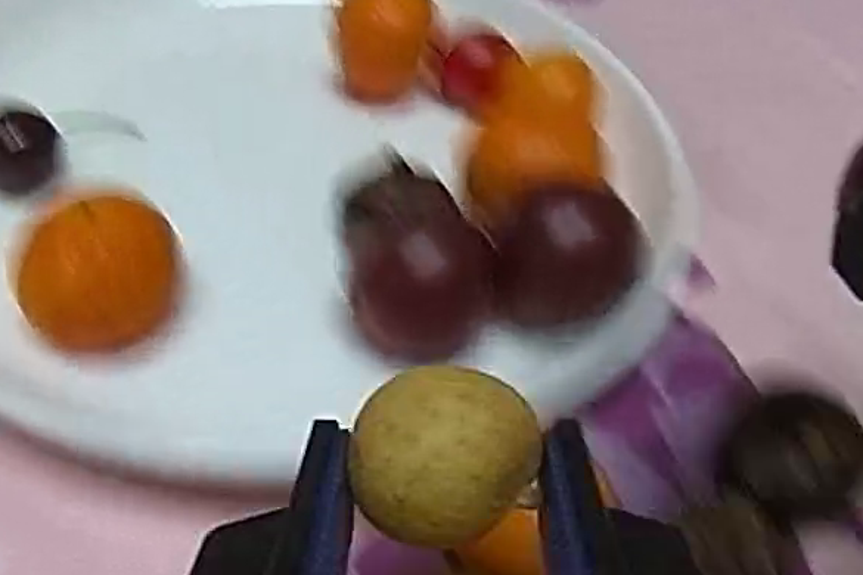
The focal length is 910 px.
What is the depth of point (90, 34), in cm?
31.9
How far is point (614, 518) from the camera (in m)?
0.097
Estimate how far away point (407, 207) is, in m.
0.251
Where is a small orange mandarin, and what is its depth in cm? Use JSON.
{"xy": [98, 272], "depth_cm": 20.7}
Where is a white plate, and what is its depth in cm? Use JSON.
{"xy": [204, 39], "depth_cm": 33.5}
